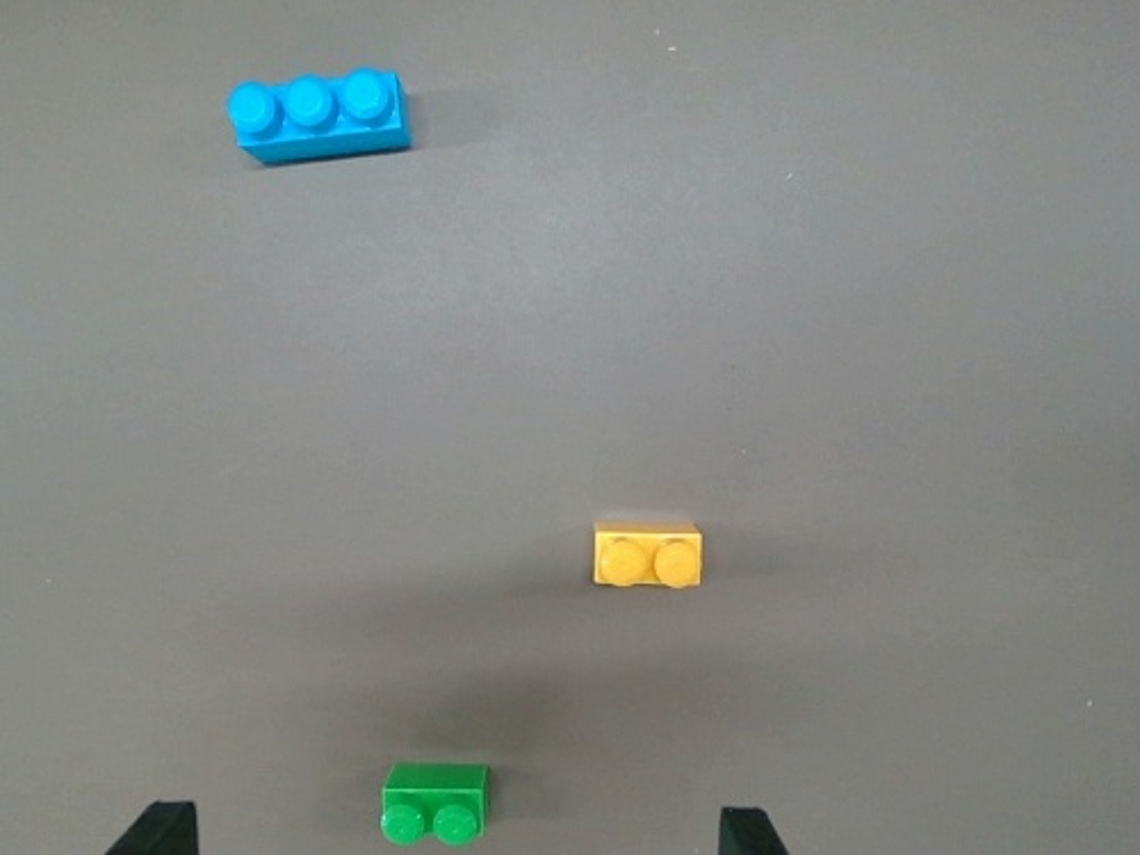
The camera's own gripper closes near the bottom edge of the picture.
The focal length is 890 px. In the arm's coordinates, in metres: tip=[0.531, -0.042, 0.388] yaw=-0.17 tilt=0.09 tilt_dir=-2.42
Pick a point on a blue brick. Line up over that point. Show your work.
Blue brick: at (315, 117)
Where the gripper would land: (535, 494)
Error right in the picture ~ -0.115 m
Error up in the picture ~ 0.219 m
Picture right, in the arm's axes = (cos(yaw), sin(yaw)) = (cos(-0.17), sin(-0.17)) = (0.986, -0.169)
Picture up, in the arm's axes = (-sin(yaw), cos(yaw)) = (0.169, 0.986)
Move = error right * picture right + error up * picture up = -0.115 * (0.986, -0.169) + 0.219 * (0.169, 0.986) = (-0.076, 0.235) m
Goal = tip + move = (0.531, -0.042) + (-0.076, 0.235) = (0.455, 0.193) m
Distance to move = sqrt((-0.076)**2 + 0.235**2) = 0.247 m
Lined up before moving (within 0.02 m)? 0.247 >= 0.02, so no
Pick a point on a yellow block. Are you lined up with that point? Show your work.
Yellow block: at (634, 552)
Where the gripper would land: (535, 494)
Error right in the picture ~ 0.058 m
Error up in the picture ~ -0.027 m
Picture right, in the arm's axes = (cos(yaw), sin(yaw)) = (cos(-0.17), sin(-0.17)) = (0.986, -0.169)
Picture up, in the arm's axes = (-sin(yaw), cos(yaw)) = (0.169, 0.986)
Move = error right * picture right + error up * picture up = 0.058 * (0.986, -0.169) + (-0.027) * (0.169, 0.986) = (0.053, -0.036) m
Goal = tip + move = (0.531, -0.042) + (0.053, -0.036) = (0.584, -0.078) m
Distance to move = sqrt(0.053**2 + (-0.036)**2) = 0.064 m
Lined up (within 0.02 m)? 0.064 >= 0.02, so no
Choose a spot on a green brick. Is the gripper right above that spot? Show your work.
Green brick: at (443, 801)
Where the gripper would land: (535, 494)
Error right in the picture ~ -0.059 m
Error up in the picture ~ -0.184 m
Picture right, in the arm's axes = (cos(yaw), sin(yaw)) = (cos(-0.17), sin(-0.17)) = (0.986, -0.169)
Picture up, in the arm's axes = (-sin(yaw), cos(yaw)) = (0.169, 0.986)
Move = error right * picture right + error up * picture up = -0.059 * (0.986, -0.169) + (-0.184) * (0.169, 0.986) = (-0.089, -0.171) m
Goal = tip + move = (0.531, -0.042) + (-0.089, -0.171) = (0.442, -0.213) m
Distance to move = sqrt((-0.089)**2 + (-0.171)**2) = 0.193 m
Lined up (within 0.02 m)? 0.193 >= 0.02, so no
